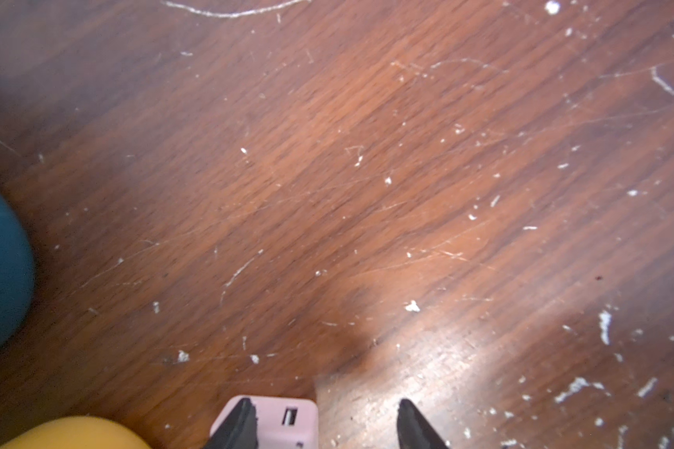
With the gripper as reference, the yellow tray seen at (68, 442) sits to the left.
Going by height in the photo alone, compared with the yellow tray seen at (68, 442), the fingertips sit higher.
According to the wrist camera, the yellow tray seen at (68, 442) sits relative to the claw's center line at 1.1 centimetres down.
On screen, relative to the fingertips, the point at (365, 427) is lower.
